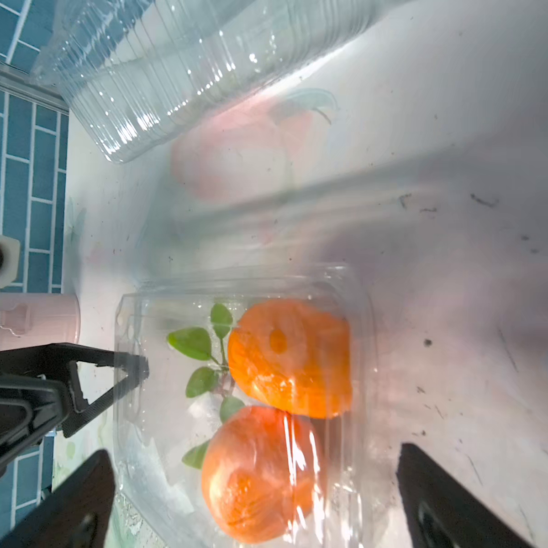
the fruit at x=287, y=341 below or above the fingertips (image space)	above
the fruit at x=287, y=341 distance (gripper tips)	2.3 in
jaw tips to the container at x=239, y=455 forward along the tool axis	1.4 in
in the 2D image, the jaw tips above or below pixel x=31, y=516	above
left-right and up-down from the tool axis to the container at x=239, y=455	0.2 in left, then 1.9 in down
